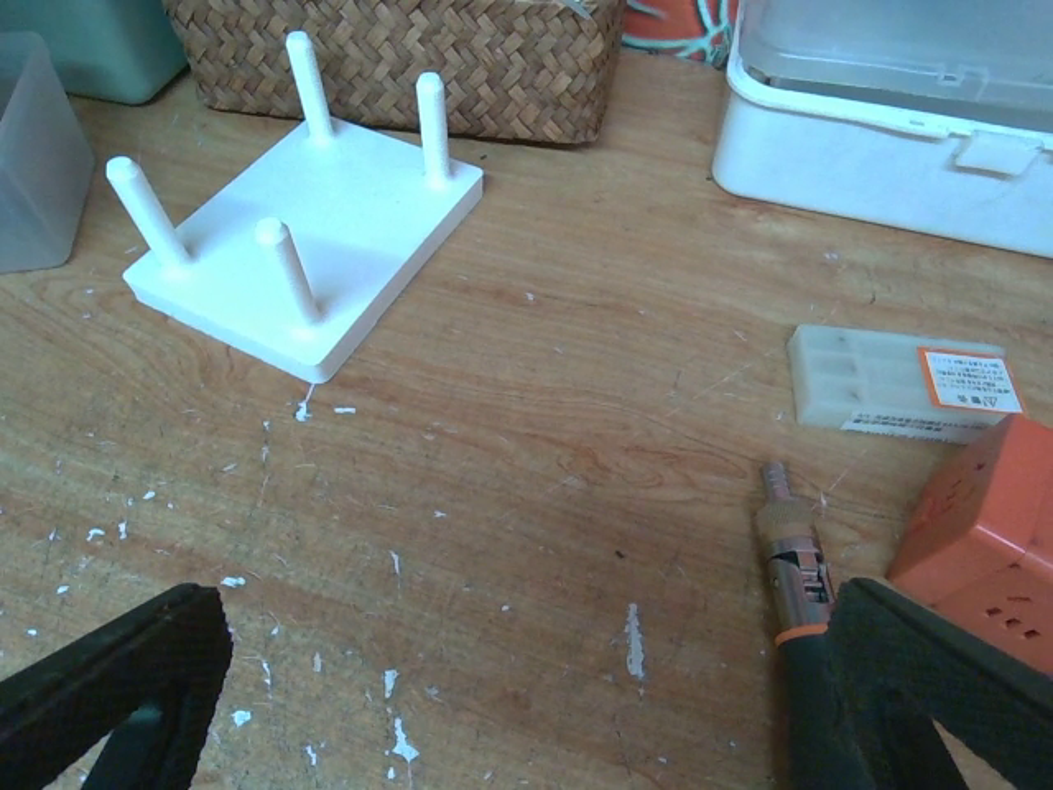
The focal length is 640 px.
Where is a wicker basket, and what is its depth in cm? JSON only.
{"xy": [524, 66], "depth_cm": 34.9}
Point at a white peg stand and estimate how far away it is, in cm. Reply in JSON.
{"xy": [287, 267], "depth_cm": 26.4}
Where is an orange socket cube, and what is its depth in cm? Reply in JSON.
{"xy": [974, 558], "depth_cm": 21.2}
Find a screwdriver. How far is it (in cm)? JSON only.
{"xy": [825, 752], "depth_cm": 19.8}
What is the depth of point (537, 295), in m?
0.334
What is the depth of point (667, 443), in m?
0.287
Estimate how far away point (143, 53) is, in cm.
39.2
